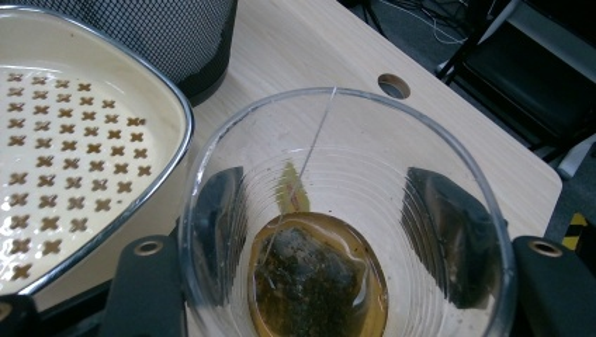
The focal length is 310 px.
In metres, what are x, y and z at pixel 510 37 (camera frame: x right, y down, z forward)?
(0.769, -0.472, 1.091)

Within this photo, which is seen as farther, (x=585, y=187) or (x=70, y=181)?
(x=585, y=187)

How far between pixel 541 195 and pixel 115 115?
1.547 ft

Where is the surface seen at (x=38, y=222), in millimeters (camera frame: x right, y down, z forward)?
(-114, 24, 134)

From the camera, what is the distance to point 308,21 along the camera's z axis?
46.0 cm

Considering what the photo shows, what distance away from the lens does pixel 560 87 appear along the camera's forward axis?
979 mm

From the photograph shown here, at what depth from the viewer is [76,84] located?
0.176 metres

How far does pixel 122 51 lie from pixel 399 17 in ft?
6.563

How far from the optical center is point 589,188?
56.79 inches

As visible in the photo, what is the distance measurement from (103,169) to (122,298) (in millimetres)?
121

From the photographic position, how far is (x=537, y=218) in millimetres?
363

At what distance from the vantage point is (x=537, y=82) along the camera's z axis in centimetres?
96.7

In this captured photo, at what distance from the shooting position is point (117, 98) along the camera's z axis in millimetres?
178

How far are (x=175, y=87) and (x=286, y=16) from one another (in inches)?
13.69

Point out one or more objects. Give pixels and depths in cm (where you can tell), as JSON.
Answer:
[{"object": "used tea bag", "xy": [309, 281]}, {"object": "clear plastic cup", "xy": [345, 211]}, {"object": "cream perforated container", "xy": [72, 141], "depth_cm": 15.7}]

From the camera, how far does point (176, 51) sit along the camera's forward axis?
255mm

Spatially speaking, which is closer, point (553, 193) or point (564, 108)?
point (553, 193)

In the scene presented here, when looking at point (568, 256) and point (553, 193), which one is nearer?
point (568, 256)
